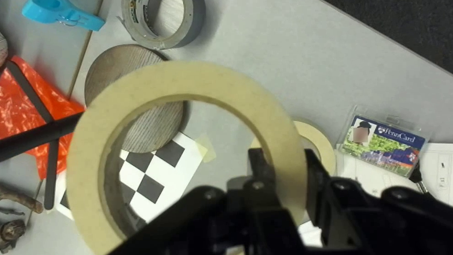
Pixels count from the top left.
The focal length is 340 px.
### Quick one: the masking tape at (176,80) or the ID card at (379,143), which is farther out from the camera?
The ID card sits farther back.

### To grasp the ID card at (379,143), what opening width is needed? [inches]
It measures about 2.1 in.

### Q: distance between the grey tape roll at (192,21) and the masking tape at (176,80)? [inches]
Best guess: 12.0 in.

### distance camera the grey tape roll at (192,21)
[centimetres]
43.0 cm from the camera.

